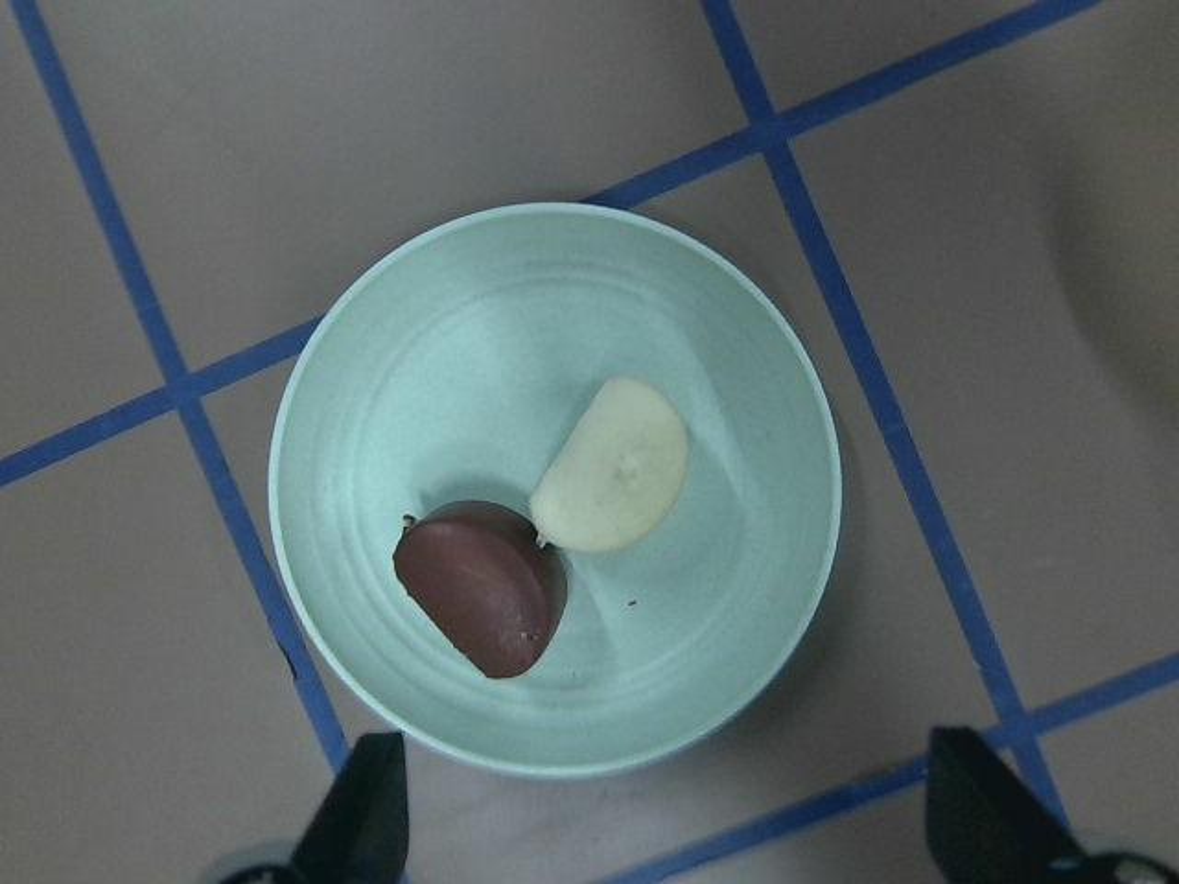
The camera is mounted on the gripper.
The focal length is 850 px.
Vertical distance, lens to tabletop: 31.9 centimetres.
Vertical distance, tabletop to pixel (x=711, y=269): 2.4 centimetres.
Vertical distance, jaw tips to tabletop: 16.1 centimetres.
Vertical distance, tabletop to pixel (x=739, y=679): 1.8 centimetres.
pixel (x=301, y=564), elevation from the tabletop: 2.1 centimetres.
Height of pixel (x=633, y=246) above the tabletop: 1.7 centimetres.
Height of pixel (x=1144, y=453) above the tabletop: 0.0 centimetres.
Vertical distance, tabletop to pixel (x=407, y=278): 1.9 centimetres.
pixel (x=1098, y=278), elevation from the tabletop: 0.0 centimetres.
